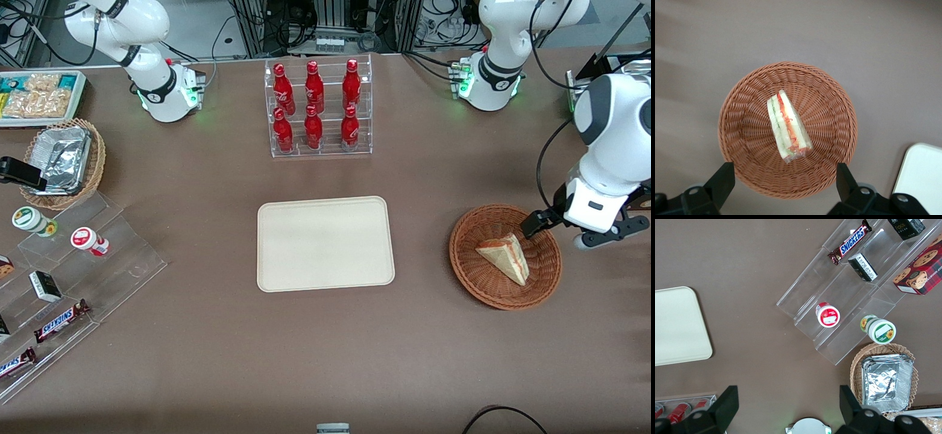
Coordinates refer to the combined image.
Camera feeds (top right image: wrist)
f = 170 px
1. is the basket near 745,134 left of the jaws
yes
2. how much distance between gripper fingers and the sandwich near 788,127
15.4 centimeters
